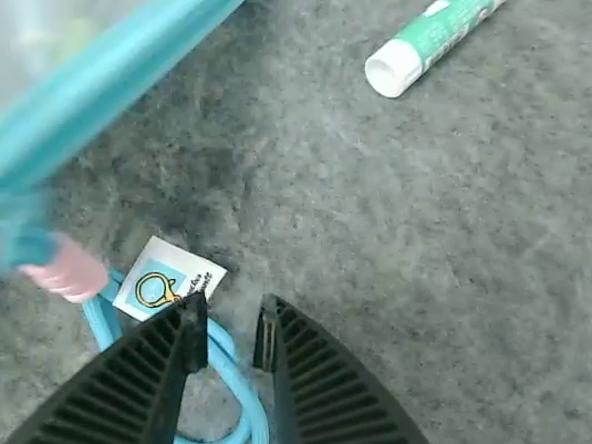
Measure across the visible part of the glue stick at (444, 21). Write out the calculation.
True span: about 1.9 cm
Edges: (430, 5), (459, 40)
Span in the image = sqrt((459 - 430)^2 + (40 - 5)^2) = 45 px
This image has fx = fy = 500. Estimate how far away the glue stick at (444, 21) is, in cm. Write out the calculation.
Depth = focal length * true span / span in the image = 500 * 1.9 / 45 = 21.1 cm
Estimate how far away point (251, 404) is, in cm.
17.6
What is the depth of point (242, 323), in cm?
18.5
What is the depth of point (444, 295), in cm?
19.2
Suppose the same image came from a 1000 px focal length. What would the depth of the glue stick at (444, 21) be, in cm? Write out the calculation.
Depth = focal length * true span / span in the image = 1000 * 1.9 / 45 = 42.2 cm
